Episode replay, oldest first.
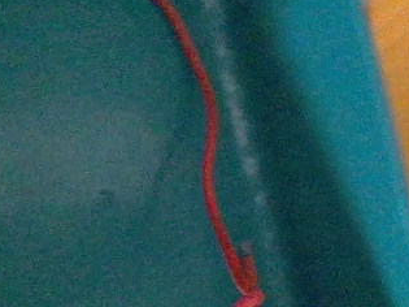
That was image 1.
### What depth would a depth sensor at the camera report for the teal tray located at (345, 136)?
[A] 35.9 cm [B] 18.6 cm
[B] 18.6 cm

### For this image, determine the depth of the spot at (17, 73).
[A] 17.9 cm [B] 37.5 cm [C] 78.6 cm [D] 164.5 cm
[A] 17.9 cm

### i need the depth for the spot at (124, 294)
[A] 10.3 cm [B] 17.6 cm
[B] 17.6 cm

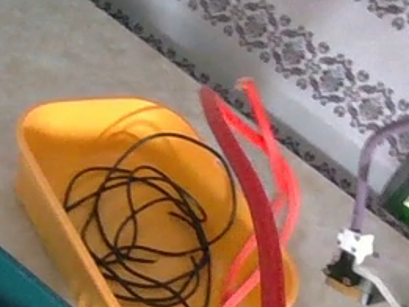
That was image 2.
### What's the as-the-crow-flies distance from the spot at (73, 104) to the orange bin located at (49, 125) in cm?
2.7 cm

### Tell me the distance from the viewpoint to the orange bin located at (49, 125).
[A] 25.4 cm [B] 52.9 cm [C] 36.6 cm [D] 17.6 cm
[B] 52.9 cm

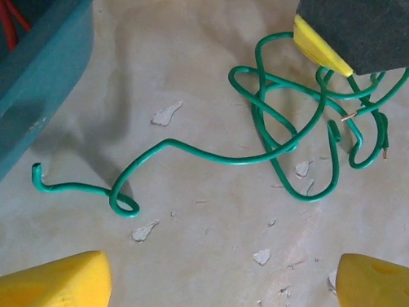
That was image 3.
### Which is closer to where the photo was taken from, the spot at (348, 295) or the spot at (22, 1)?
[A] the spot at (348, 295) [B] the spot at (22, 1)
[A] the spot at (348, 295)

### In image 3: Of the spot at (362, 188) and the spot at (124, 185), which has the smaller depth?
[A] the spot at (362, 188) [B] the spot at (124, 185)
[B] the spot at (124, 185)

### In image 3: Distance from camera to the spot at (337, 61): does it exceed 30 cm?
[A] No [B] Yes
[A] No

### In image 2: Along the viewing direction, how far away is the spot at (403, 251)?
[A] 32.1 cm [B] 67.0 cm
[B] 67.0 cm

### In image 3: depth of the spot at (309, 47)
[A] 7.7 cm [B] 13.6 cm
[B] 13.6 cm

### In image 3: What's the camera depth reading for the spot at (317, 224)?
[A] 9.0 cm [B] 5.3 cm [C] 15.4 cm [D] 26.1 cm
[C] 15.4 cm

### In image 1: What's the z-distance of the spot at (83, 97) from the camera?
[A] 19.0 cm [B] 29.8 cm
[A] 19.0 cm

